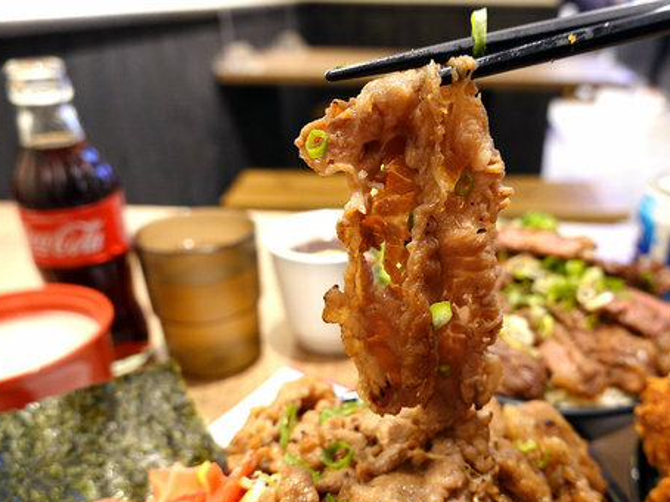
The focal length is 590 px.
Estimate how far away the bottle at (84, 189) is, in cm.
37.6
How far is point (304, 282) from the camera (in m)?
0.374
